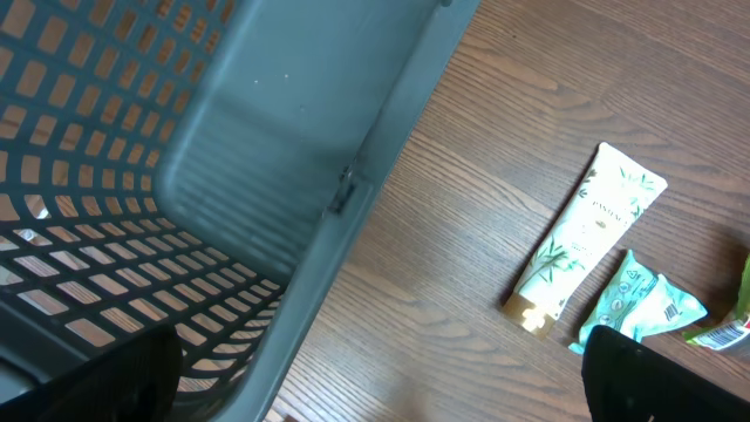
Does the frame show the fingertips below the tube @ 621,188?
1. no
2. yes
2.
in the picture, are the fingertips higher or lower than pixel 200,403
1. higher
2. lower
1.
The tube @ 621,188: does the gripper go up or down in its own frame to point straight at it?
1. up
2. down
2.
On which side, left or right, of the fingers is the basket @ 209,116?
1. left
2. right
1.
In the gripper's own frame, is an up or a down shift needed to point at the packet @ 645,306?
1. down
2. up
1.
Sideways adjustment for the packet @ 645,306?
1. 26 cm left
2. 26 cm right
2.
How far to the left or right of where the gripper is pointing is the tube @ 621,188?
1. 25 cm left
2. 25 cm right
2.
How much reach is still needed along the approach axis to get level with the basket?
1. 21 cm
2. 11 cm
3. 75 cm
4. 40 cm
4.
